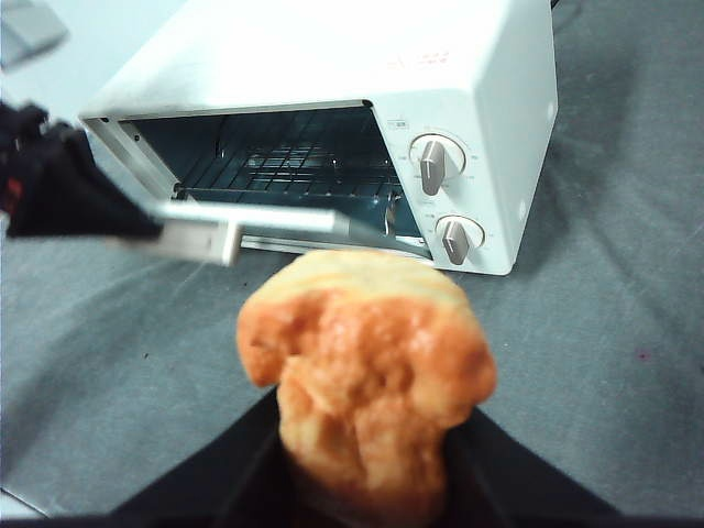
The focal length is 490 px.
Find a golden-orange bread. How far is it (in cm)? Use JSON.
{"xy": [370, 340], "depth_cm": 7.9}
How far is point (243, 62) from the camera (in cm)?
38.0
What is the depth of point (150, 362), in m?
0.51
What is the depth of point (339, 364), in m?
0.08
